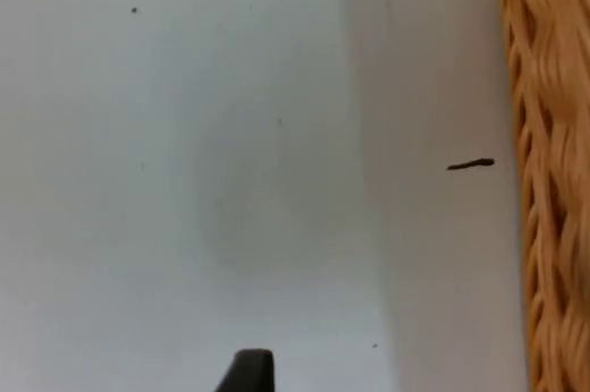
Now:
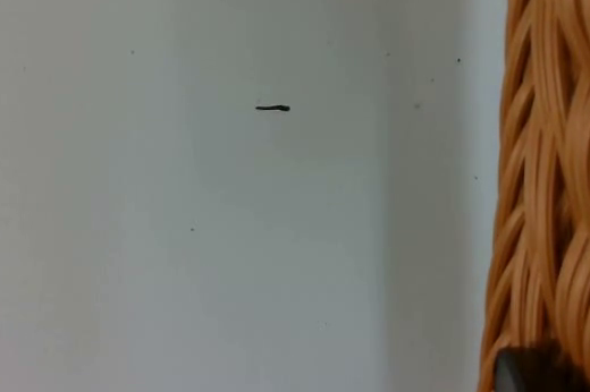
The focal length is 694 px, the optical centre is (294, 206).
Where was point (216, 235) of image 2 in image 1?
[408, 347]
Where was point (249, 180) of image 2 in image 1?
[446, 267]
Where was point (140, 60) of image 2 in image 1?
[288, 129]
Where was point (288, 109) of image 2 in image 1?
[492, 162]
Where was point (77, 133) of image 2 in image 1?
[217, 239]
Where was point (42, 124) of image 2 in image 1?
[171, 235]
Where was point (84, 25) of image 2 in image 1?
[211, 95]
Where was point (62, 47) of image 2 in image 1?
[187, 128]
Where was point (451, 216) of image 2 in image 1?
out of view
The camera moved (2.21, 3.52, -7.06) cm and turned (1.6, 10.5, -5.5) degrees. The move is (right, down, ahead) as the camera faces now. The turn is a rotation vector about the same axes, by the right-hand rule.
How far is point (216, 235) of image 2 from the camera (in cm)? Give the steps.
Same point in image 1: (408, 347)
Lens distortion: small
Corrected for the turn = (408, 347) rotated by (-1.6, -10.5, 5.5) degrees = (265, 370)
Parallax in y = 370 - 235 = 135 px
Pixels from centre = 370 - 206 = 164 px
Depth = (focal length * move down - pixels from centre * move ahead) / parallax = (694 * 3.52 - 164 * (-7.06)) / 135 = (2442.88 - (-1157.84)) / 135 = 3600.72 / 135 = 26.7 cm
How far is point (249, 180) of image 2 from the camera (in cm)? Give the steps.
Same point in image 1: (446, 267)
Lens distortion: small
Corrected for the turn = (446, 267) rotated by (-1.6, -10.5, 5.5) degrees = (310, 293)
Parallax in y = 293 - 180 = 113 px
Pixels from centre = 293 - 206 = 87 px
Depth = (focal length * move down - pixels from centre * move ahead) / parallax = (694 * 3.52 - 87 * (-7.06)) / 113 = (2442.88 - (-614.22)) / 113 = 3057.1 / 113 = 27.1 cm
